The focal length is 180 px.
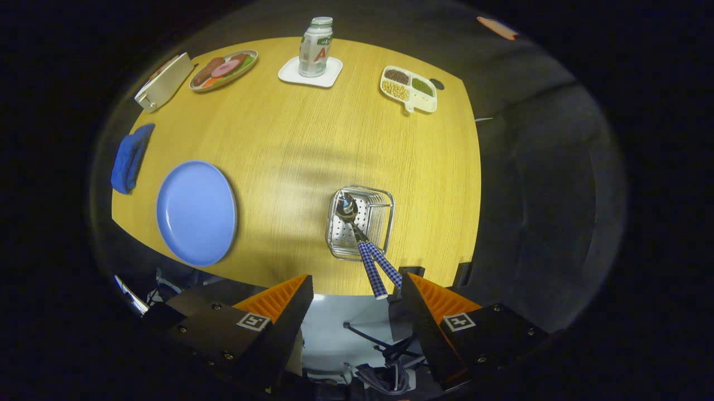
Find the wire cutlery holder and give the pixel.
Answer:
[360, 224]

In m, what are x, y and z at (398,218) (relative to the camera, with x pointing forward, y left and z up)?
(0.349, -0.074, -0.022)

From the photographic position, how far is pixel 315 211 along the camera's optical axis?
0.311 metres

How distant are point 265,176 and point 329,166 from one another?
0.117 meters

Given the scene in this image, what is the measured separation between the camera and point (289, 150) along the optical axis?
29.7 cm

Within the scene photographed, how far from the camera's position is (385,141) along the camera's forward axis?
34.2cm

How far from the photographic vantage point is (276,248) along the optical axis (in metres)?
0.293

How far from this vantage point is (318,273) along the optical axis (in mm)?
312

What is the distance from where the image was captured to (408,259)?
0.357 meters

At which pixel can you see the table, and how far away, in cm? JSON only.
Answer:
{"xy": [290, 145], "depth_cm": 29.8}

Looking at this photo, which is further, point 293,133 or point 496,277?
point 496,277

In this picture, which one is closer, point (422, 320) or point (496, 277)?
point (422, 320)

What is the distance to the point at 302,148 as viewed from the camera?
303mm

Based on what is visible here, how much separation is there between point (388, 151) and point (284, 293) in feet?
1.074

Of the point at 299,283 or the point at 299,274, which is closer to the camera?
the point at 299,283

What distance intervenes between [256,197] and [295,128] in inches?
6.36

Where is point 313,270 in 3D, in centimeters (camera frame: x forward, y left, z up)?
(30.9, 8.6, -13.2)

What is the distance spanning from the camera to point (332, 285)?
12.51 inches

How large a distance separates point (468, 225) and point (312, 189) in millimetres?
371
